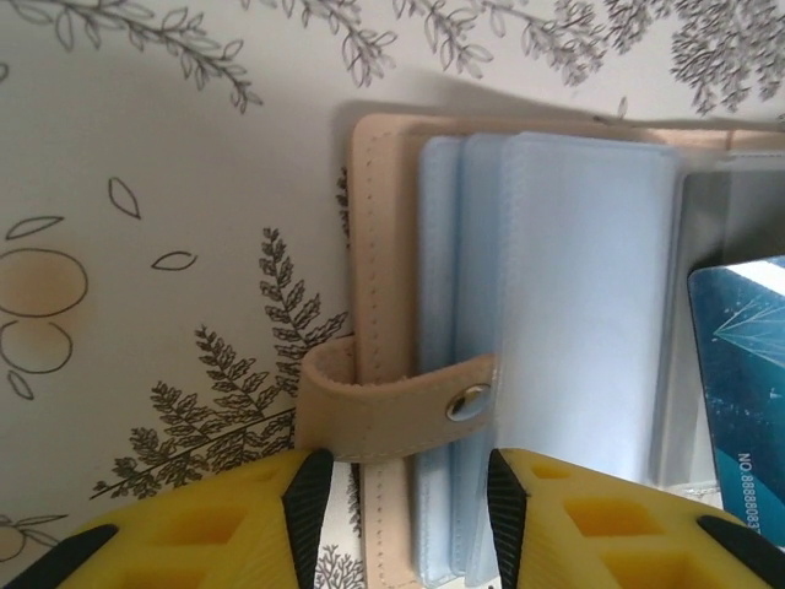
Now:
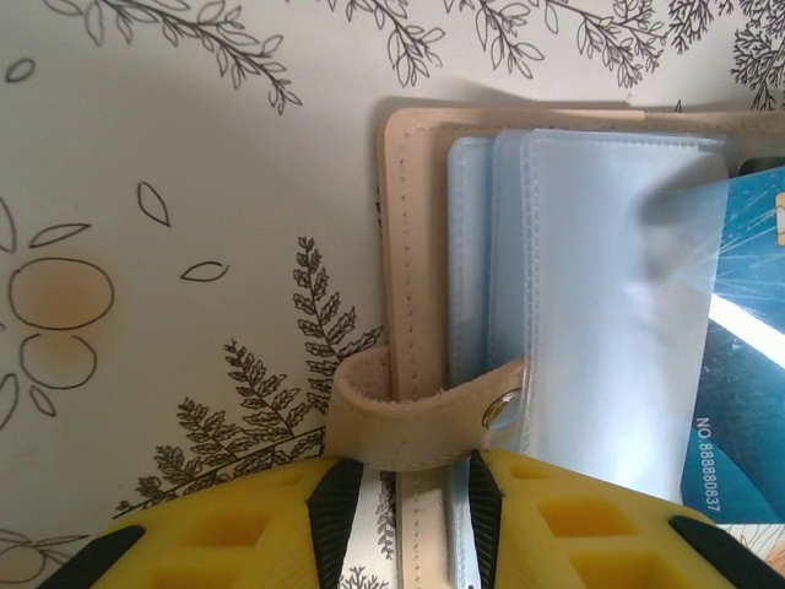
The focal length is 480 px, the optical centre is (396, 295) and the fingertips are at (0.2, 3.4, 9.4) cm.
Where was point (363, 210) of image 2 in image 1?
[325, 203]
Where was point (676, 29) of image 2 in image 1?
[617, 31]
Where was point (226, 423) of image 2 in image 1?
[198, 406]
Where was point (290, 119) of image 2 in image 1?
[252, 119]
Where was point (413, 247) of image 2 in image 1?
[379, 244]
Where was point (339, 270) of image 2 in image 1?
[302, 259]
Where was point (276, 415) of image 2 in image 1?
[247, 397]
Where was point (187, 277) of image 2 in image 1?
[157, 267]
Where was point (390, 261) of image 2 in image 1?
[356, 256]
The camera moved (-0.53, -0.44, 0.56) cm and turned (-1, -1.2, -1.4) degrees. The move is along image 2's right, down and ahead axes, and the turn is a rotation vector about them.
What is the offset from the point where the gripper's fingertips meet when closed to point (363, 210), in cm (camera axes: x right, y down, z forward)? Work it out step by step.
In image 1: (325, 203)
Lens distortion: small
Corrected for the turn = (325, 203) rotated by (1, 1.2, 1.4) degrees = (337, 193)
Parallax in x = 337 − 363 = -26 px
Pixels from centre = 337 − 396 = -59 px
Depth = (focal length × move right − pixels from centre × move ahead) / parallax = (480 × (-0.53) − (-59) × 0.56) / (-26) = (-254.4 − (-33.04)) / (-26) = -221.36 / (-26) = 8.5 cm
Right of the camera = (x − centre x) × depth / focal length = (363 − 396) × 8.5 / 480 = -0.6 cm
Down from the camera = (y − centre y) × depth / focal length = (210 − 295) × 8.5 / 480 = -1.5 cm
From the fingertips = (right, down, depth) − fingertips = (-0.6, -1.5, 8.5) − (0.2, 3.4, 9.4) = (-0.8, -4.9, -0.9) cm
Is that point where the fingertips would close? no
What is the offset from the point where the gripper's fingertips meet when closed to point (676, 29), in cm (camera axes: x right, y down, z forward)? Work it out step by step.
In image 1: (617, 31)
Lens distortion: small
Corrected for the turn = (617, 31) rotated by (1, 1.2, 1.4) degrees = (638, 23)
Parallax in x = 638 − 676 = -38 px
Pixels from centre = 638 − 396 = 242 px
Depth = (focal length × move right − pixels from centre × move ahead) / parallax = (480 × (-0.53) − 242 × 0.56) / (-38) = (-254.4 − 135.52) / (-38) = -389.92 / (-38) = 10.3 cm
Right of the camera = (x − centre x) × depth / focal length = (676 − 396) × 10.3 / 480 = 6.0 cm
Down from the camera = (y − centre y) × depth / focal length = (29 − 295) × 10.3 / 480 = -5.7 cm
From the fingertips = (right, down, depth) − fingertips = (6.0, -5.7, 10.3) − (0.2, 3.4, 9.4) = (5.8, -9.1, 0.9) cm
Is that point where the fingertips would close? no
